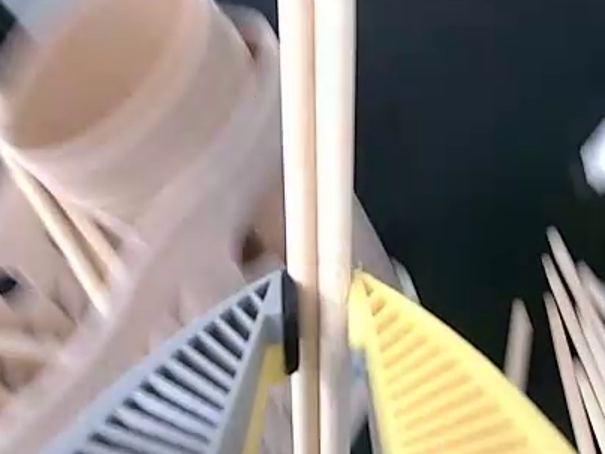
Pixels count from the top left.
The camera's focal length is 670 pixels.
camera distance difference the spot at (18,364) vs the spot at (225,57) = 4.6cm
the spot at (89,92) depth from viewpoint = 23.8cm
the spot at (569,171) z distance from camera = 32.9cm
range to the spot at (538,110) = 35.8cm
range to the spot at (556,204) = 32.3cm
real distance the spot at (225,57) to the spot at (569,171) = 20.6cm
